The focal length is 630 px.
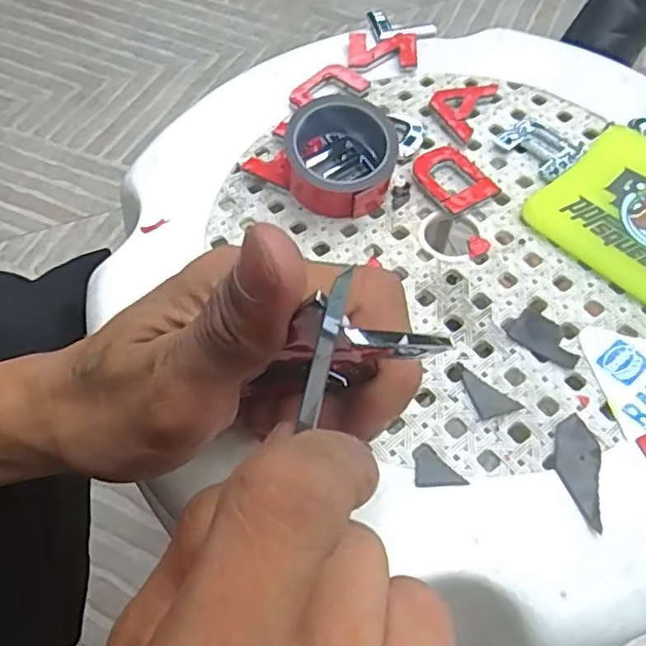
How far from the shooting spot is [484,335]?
25.2 cm

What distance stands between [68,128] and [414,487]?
0.92 m

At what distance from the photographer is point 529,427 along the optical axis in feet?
0.76

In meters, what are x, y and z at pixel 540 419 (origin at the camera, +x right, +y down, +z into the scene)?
(0.080, 0.036, 0.232)

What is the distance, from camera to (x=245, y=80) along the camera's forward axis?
33.7 centimetres

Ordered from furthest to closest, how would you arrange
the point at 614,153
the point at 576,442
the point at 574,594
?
the point at 614,153, the point at 576,442, the point at 574,594

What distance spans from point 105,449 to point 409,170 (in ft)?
0.64

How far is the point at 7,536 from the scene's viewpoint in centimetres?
26.0

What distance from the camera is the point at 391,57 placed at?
33.7cm

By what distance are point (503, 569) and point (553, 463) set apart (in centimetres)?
4.2

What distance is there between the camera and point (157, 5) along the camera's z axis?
110.6 centimetres

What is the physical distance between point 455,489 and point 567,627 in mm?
53

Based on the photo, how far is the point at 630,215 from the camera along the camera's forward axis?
0.891 ft

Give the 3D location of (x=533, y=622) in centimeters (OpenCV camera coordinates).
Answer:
(6.7, 9.6, 20.2)

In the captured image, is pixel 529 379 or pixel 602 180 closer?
pixel 529 379

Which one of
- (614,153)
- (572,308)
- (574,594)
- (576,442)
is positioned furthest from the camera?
(614,153)

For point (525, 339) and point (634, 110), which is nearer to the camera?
point (525, 339)

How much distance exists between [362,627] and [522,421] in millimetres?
140

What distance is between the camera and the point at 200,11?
1.12 m

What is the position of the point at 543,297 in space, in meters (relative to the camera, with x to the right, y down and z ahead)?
(0.091, -0.010, 0.260)

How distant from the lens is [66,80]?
1.02m

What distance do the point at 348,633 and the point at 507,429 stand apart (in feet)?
0.46

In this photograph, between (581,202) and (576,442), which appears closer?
(576,442)
